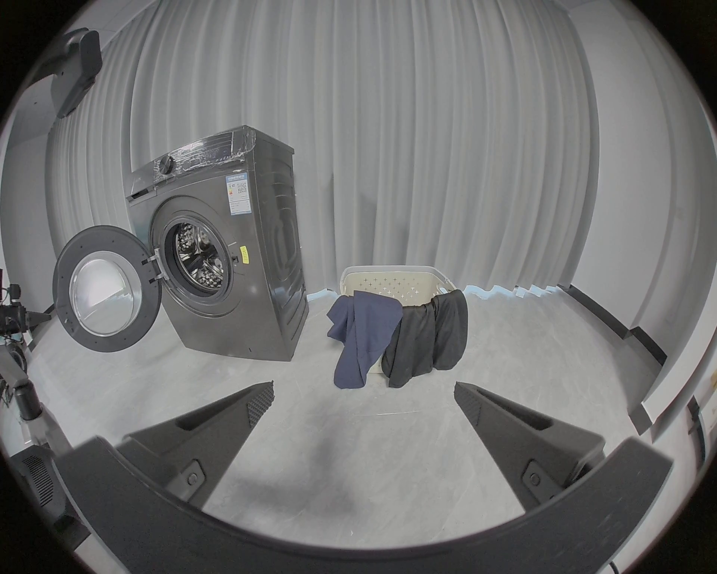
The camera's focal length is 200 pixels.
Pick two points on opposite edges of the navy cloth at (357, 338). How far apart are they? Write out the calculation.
True span ≈ 17.3 cm
Edge pixels: (333, 326), (383, 351)
Span in pixels = √((383 − 333)² + (351 − 326)²) = 56 px
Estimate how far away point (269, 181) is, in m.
0.545
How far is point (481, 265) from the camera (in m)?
1.188
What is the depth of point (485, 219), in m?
1.014
